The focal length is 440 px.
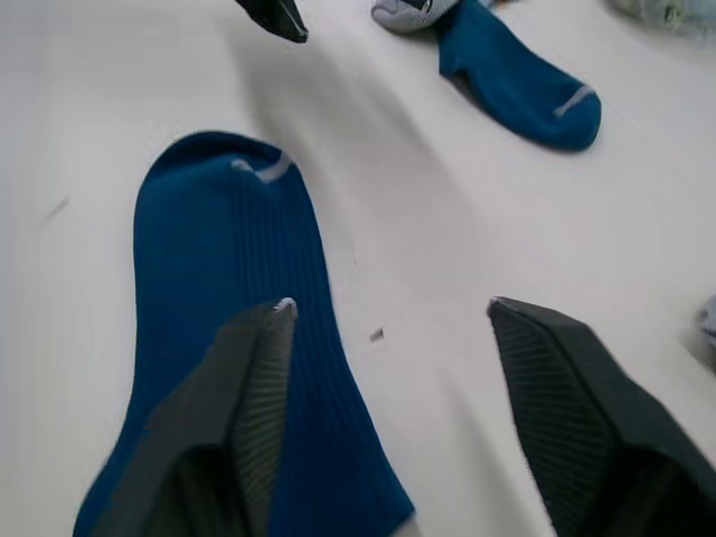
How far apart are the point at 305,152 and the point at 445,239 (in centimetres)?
8.7

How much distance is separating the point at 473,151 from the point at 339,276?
0.401 ft

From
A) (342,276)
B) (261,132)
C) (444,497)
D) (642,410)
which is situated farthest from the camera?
(261,132)

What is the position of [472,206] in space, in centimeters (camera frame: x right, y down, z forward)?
(5.9, -3.2, 22.5)

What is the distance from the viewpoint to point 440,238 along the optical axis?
0.209 metres

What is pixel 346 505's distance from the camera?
13.3 cm

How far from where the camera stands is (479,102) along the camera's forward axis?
28.4cm

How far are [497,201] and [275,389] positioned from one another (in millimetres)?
183

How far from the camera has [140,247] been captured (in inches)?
7.08

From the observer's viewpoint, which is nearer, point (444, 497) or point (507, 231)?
point (444, 497)

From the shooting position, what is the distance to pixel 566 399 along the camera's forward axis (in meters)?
0.068

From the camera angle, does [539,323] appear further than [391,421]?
No

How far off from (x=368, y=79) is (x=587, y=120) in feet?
0.459

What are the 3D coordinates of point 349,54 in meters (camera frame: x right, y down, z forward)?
(-0.005, -0.145, 0.295)

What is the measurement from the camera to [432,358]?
17.1 centimetres

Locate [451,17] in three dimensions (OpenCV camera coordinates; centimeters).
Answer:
(6.9, -18.3, 31.5)

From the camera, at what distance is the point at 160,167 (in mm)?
206

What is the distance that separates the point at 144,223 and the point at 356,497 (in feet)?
0.455

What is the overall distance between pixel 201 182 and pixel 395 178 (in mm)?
96

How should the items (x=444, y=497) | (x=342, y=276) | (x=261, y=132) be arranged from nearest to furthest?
1. (x=444, y=497)
2. (x=342, y=276)
3. (x=261, y=132)

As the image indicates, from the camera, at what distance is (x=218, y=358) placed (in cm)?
7.2

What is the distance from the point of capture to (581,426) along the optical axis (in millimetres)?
65
